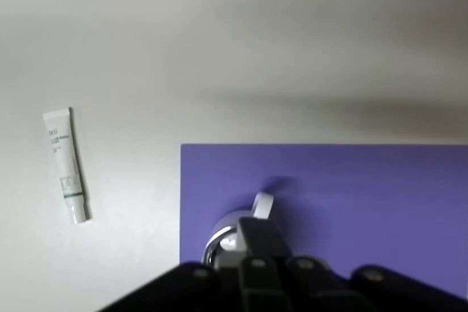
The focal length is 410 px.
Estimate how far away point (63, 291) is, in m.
0.543
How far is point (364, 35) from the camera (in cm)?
45.5
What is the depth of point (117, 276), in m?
0.529
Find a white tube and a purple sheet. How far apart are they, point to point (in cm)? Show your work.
White tube: pixel (57, 119), depth ~ 51.0 cm
Purple sheet: pixel (374, 207), depth ~ 47.4 cm
Gap across the image ~ 38.8 cm
Depth gap = 51.0 - 47.4 = 3.6 cm
Straight-line distance = sqrt(gap across the image**2 + depth gap**2) = sqrt(38.8**2 + 3.6**2) = 39.0 cm
